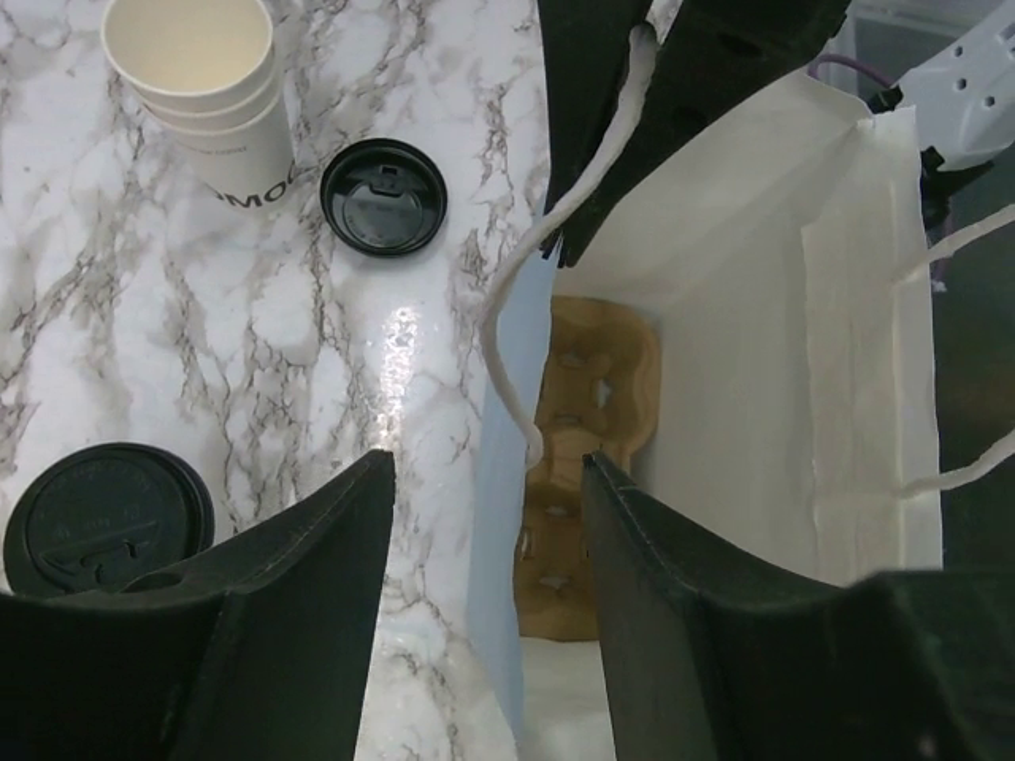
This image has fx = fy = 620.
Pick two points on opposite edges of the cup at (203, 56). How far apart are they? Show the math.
True size: about 8.5 cm
Edges: (108, 56), (275, 56)
Size in pixels = 275 - 108 = 167 px
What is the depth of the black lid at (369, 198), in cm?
45.6
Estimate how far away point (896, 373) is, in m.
0.22
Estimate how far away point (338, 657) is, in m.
0.10
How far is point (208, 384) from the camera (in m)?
0.43
